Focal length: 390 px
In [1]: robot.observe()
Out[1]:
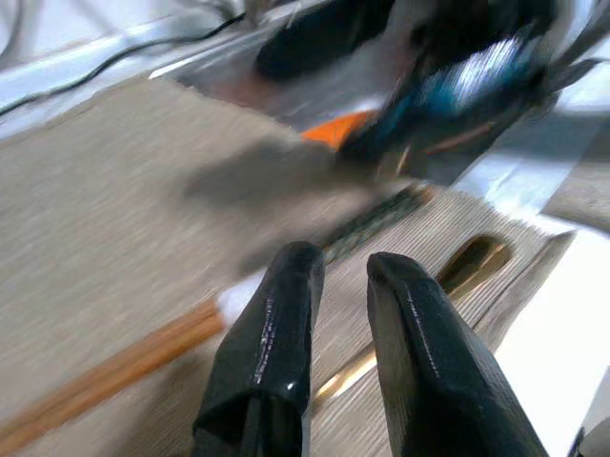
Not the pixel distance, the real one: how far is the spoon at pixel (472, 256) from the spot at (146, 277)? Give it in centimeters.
roughly 15.0 cm
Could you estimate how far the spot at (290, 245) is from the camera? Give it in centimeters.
roughly 10.3 cm
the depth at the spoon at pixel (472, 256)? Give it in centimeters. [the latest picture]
roughly 16.7 cm
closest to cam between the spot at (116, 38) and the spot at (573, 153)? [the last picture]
the spot at (573, 153)
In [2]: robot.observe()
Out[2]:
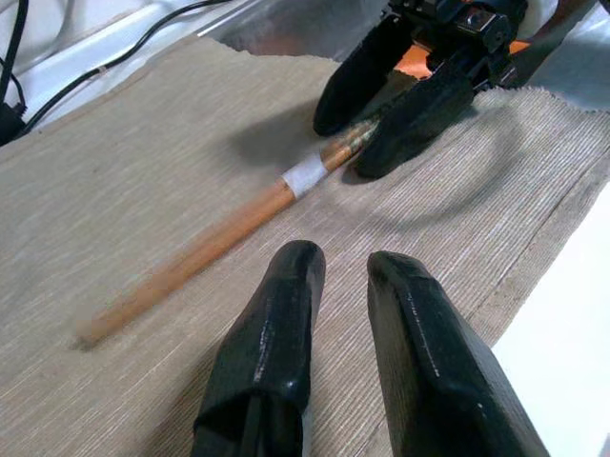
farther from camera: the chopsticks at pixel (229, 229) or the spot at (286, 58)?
the spot at (286, 58)
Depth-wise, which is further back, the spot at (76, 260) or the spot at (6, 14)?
the spot at (6, 14)
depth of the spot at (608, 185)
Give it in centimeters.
roughly 16.1 cm
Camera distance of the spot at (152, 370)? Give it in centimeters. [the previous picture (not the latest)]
roughly 14.5 cm
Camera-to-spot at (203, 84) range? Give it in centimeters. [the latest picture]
roughly 31.6 cm
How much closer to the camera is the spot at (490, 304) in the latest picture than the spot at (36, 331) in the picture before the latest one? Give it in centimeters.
2.7 cm
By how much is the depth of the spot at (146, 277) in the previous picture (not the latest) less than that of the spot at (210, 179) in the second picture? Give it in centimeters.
4.4 cm
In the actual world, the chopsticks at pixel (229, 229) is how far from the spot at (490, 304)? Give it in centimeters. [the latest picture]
roughly 11.8 cm
